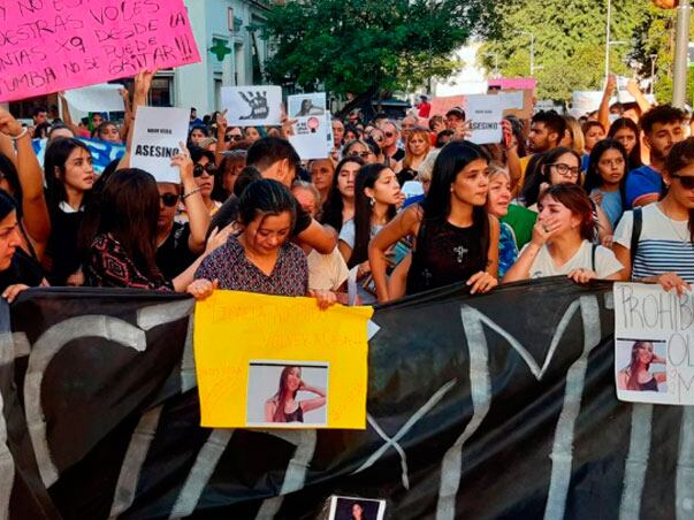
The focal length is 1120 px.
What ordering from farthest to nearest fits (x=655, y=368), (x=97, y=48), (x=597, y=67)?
(x=597, y=67)
(x=97, y=48)
(x=655, y=368)

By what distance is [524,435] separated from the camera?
164 inches

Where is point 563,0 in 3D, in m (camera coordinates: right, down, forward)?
(11.11, -13.34, 58.17)

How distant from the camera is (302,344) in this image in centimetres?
412

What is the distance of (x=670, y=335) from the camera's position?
4243 mm

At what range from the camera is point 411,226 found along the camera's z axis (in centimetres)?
504

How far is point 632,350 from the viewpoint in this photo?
4.24 m

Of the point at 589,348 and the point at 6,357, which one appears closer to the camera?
the point at 6,357

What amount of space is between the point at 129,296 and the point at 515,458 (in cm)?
154

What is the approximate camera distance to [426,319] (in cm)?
426

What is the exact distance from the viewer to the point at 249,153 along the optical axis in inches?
232

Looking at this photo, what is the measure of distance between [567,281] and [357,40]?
95.1 ft

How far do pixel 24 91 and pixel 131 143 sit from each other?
874 millimetres

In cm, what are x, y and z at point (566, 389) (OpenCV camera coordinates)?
(82, 48, 422)

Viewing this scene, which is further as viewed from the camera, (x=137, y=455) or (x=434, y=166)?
(x=434, y=166)

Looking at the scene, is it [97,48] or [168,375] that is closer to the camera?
[168,375]

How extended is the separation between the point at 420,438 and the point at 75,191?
2242mm

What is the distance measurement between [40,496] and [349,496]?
116 cm

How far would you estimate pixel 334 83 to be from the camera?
3288cm

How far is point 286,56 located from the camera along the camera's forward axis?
3517 centimetres

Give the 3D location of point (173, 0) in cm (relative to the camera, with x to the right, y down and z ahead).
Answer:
(-103, -154, 664)

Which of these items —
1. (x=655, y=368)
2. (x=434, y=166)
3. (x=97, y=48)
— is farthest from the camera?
(x=97, y=48)

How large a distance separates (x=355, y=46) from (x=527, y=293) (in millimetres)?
28805
